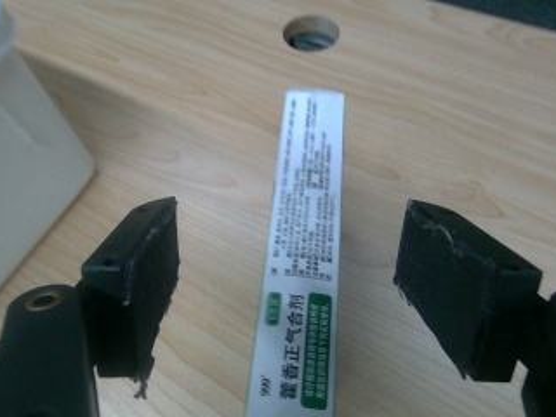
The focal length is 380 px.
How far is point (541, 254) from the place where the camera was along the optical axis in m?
0.236

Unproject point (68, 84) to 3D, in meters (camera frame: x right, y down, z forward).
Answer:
(-0.183, -0.109, 0.317)

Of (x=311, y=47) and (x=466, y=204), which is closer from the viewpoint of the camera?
(x=466, y=204)

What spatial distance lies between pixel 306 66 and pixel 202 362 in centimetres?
24.0

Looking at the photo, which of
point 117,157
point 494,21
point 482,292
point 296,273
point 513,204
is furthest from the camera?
point 494,21

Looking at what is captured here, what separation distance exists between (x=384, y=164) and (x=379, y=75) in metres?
0.086

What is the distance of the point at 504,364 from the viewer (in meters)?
0.075

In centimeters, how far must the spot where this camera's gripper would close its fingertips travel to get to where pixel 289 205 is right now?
13.7

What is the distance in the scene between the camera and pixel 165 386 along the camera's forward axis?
20.5 cm

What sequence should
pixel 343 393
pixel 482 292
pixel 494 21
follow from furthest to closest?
pixel 494 21, pixel 343 393, pixel 482 292

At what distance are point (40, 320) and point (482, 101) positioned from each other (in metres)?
0.318

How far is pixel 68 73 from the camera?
323 mm

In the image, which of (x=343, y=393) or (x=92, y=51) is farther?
(x=92, y=51)

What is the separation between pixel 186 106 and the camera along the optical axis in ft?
0.983

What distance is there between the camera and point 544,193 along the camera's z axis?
0.837ft

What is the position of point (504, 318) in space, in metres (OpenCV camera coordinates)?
(0.041, 0.020, 0.072)

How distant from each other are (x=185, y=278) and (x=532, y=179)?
0.236 m

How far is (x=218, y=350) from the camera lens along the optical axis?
21.4 cm

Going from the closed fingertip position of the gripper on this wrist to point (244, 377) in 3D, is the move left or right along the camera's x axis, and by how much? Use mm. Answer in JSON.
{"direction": "left", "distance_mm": 20}

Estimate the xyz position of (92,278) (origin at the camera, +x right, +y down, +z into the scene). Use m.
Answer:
(-0.034, 0.013, 0.067)

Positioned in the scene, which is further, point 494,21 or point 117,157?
point 494,21

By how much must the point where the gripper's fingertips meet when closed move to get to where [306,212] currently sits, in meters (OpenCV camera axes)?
(0.017, -0.004, 0.134)

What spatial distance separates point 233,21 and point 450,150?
0.729 feet

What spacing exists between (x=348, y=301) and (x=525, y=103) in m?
0.204

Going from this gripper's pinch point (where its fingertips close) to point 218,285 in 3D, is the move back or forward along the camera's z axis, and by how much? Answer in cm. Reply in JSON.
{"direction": "forward", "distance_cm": 11.8}

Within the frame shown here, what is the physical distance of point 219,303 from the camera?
0.226 metres

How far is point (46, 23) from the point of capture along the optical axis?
1.174ft
